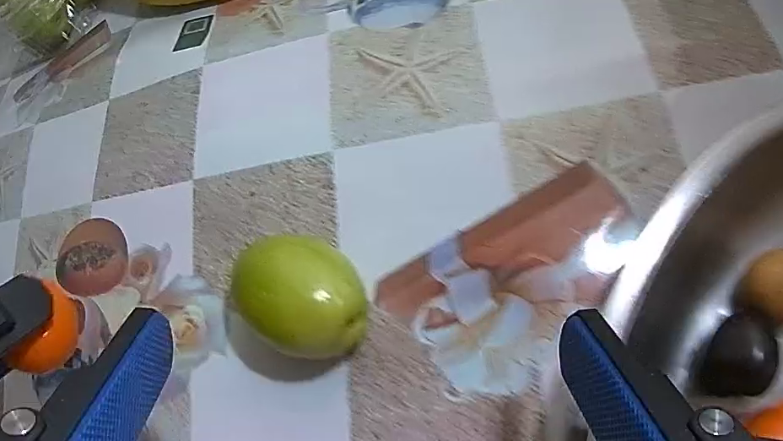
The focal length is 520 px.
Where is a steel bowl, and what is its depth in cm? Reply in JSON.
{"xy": [779, 133], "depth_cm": 12.7}
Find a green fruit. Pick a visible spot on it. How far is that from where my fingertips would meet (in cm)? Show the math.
Where the fingertips would meet: pixel (366, 315), depth ~ 12.9 cm
Green fruit: pixel (299, 297), depth ~ 15.3 cm
Ahead = object depth - fingertip depth = 15.3 - 12.9 = 2.4 cm
Right of the fingertips ~ -2.0 cm
Down from the fingertips ~ 0.1 cm
Straight-line distance = sqrt(ahead**2 + right**2 + down**2) = sqrt(2.4**2 + (-2.0)**2 + 0.1**2) = 3.1 cm
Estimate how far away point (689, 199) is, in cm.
13.0
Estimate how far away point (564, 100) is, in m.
0.188
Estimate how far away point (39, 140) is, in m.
0.277
